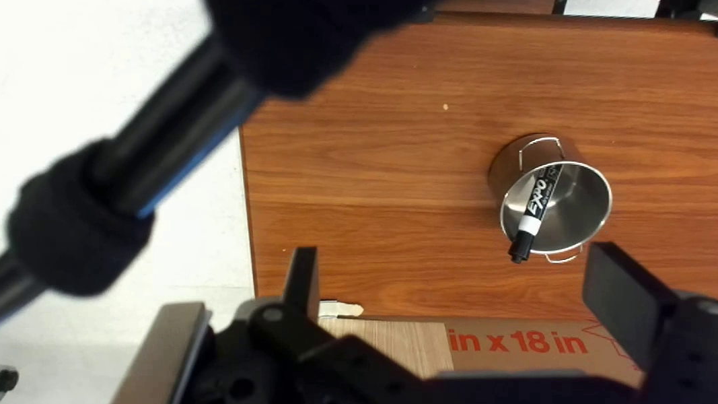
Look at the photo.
[request] Let me know the depth of the surface at (681, 310). In m, please.
[reply] roughly 0.114 metres
[request] Which of these is closer to the viewer: the surface at (711, 307) or the surface at (445, 146)?
[reply] the surface at (711, 307)
[request] Measure the straight-line distance from the pot at (580, 211) to the surface at (711, 307). In m, please.
[reply] roughly 0.388 metres
[request] Of the surface at (73, 25) and the marker at (537, 201), is the latter farther from the camera?
[reply] no
[request] Quick one: depth of the pot at (580, 211) (m)?
[reply] roughly 0.477 metres
